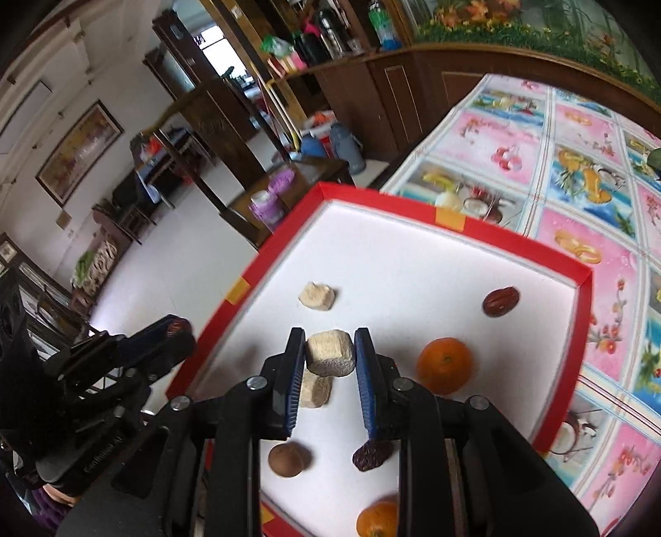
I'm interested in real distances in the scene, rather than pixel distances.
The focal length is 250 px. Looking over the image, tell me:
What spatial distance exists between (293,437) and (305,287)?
0.116 metres

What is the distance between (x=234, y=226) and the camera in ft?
2.886

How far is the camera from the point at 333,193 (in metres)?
0.247

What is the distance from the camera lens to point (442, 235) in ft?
0.632

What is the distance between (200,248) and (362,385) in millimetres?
2152

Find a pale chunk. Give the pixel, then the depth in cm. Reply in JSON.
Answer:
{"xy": [316, 390], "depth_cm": 14.8}

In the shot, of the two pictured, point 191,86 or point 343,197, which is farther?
point 191,86

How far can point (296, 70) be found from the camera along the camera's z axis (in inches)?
50.40

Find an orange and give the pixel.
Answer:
(378,521)

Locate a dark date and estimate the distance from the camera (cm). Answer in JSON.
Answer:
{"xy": [372, 455], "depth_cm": 11.7}

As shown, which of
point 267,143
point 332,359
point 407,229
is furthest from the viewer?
point 267,143

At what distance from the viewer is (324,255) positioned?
0.751 feet

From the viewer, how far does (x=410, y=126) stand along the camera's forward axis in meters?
1.240

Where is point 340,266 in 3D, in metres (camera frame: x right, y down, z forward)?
(0.011, -0.005, 0.216)

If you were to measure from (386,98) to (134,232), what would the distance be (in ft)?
12.036

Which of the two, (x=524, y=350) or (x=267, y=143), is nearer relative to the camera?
(x=524, y=350)

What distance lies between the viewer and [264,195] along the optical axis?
49.8 cm

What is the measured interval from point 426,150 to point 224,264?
159.3 centimetres

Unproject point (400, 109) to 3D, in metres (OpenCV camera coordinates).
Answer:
(0.402, -0.901, 1.160)

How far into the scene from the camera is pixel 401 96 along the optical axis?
108.8 centimetres
